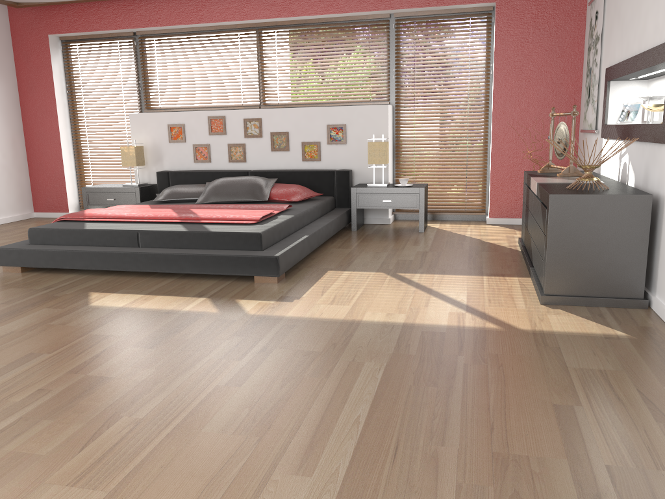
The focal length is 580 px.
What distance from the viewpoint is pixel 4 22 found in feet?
21.5

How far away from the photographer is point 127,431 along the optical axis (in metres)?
1.92

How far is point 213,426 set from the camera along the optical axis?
1943mm

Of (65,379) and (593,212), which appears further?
(593,212)

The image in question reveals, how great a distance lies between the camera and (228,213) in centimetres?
442

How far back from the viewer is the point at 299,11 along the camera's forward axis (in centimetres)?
583

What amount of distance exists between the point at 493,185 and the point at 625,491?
445 centimetres

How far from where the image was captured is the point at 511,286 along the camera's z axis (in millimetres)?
3537

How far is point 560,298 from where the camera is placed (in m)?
3.15

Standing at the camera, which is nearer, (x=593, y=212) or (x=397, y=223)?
(x=593, y=212)

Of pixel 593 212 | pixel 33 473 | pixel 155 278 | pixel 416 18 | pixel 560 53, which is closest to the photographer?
pixel 33 473

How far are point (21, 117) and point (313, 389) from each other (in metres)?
6.25

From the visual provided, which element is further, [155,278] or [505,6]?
[505,6]

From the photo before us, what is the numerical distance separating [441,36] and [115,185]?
380 centimetres

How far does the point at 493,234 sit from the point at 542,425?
353cm

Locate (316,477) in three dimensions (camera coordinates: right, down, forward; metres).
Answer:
(-0.05, 0.65, 1.65)

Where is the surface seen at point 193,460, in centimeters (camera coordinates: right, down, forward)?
(-42, 64, 174)

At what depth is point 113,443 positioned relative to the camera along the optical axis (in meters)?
1.85

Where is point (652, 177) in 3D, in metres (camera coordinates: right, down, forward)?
(1.76, -0.40, 3.17)

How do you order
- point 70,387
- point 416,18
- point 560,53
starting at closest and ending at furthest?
point 70,387
point 560,53
point 416,18

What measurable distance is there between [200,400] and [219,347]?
0.54m

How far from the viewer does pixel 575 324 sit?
112 inches

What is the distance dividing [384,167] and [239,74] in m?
1.94
